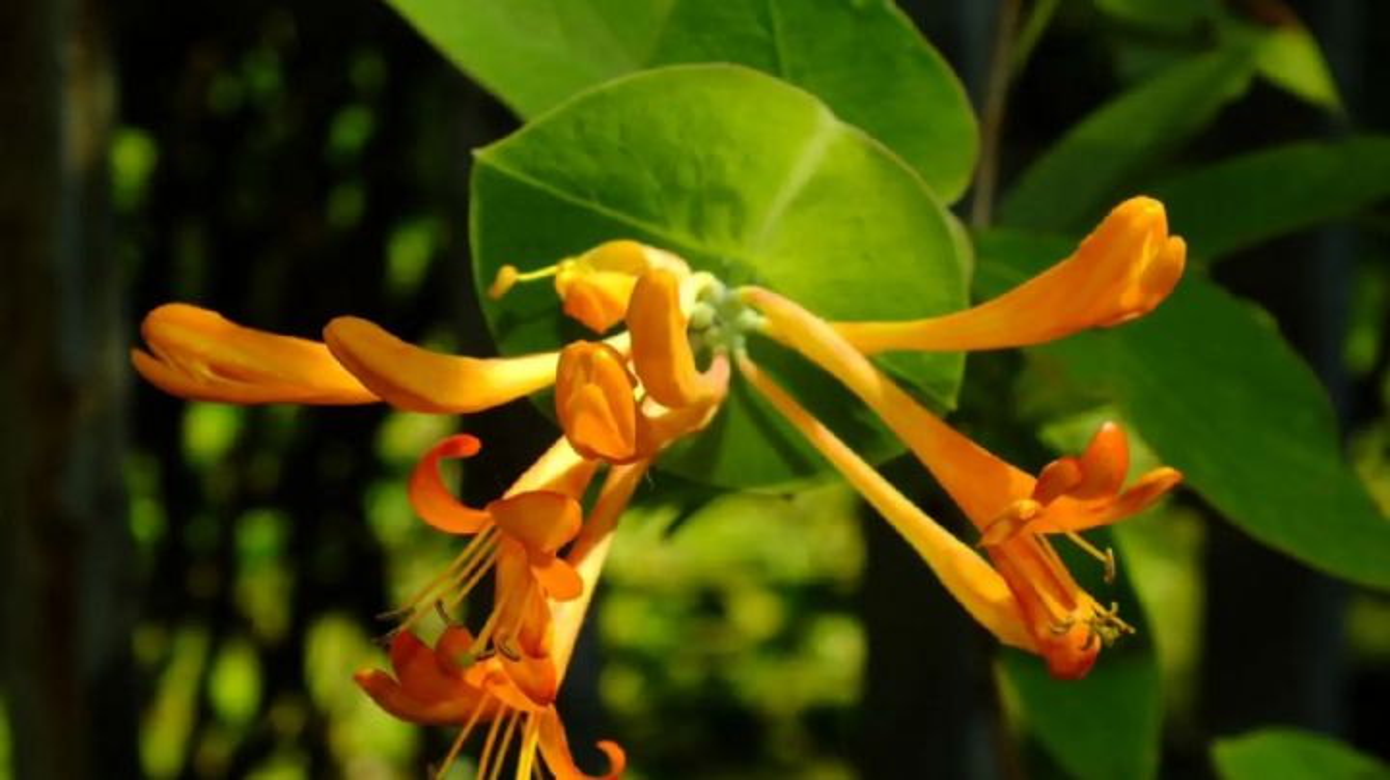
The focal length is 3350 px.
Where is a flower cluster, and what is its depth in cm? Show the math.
Location: (667, 408)
Edges: (157, 385), (1168, 470)
Size in pixels = sqrt((1168 - 157)**2 + (470 - 385)**2) = 1015 px
Real size ~ 7.9 cm
Depth = focal length * real size / size in pixels = 3350 * 7.9 / 1015 = 26.1 cm
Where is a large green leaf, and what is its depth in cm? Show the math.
Location: (730, 224)
Edges: (487, 147), (958, 356)
Size in pixels = sqrt((958 - 487)**2 + (356 - 147)**2) = 515 px
Real size ~ 4.4 cm
Depth = focal length * real size / size in pixels = 3350 * 4.4 / 515 = 28.6 cm
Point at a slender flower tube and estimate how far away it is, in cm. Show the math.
Location: (997, 493)
Edges: (750, 288), (1128, 628)
Size in pixels = sqrt((1128 - 750)**2 + (628 - 288)**2) = 508 px
Real size ~ 4.0 cm
Depth = focal length * real size / size in pixels = 3350 * 4.0 / 508 = 26.4 cm
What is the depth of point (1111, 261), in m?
0.253
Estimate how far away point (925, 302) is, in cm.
28.5
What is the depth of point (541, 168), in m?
0.283
